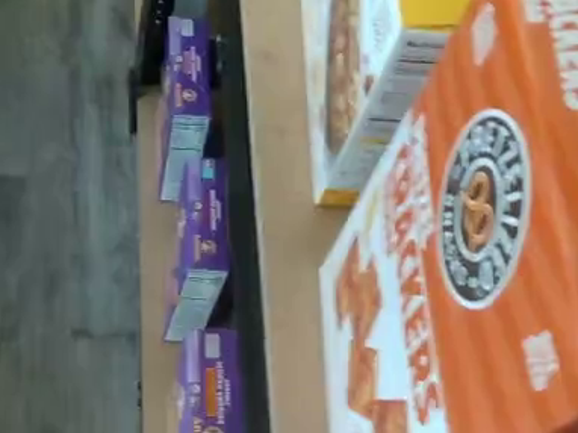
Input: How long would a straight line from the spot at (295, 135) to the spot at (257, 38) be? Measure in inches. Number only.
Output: 2.6
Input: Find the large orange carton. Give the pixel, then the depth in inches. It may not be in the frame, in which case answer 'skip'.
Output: (539, 252), 8.9 inches
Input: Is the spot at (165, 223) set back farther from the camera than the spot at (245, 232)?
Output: yes
